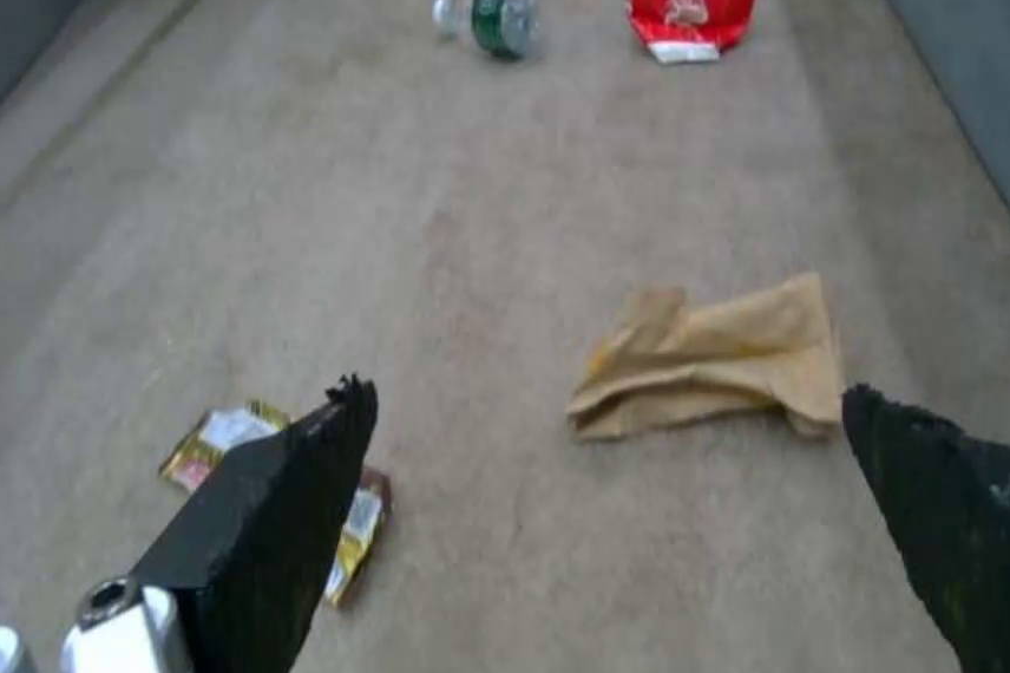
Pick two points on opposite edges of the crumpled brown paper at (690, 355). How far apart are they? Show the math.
Real size: about 15.7 cm
Edges: (594, 357), (839, 354)
Apparent size = sqrt((839 - 594)^2 + (357 - 354)^2) = 245 px
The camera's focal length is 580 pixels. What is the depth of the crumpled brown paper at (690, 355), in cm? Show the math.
Distance from the camera = focal length * real size / apparent size = 580 * 15.7 / 245 = 37.2 cm
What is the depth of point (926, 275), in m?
0.453
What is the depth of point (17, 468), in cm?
46.1
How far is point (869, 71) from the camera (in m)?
0.621
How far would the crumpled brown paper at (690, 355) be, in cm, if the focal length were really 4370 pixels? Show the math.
Distance from the camera = focal length * real size / apparent size = 4370 * 15.7 / 245 = 280.0 cm
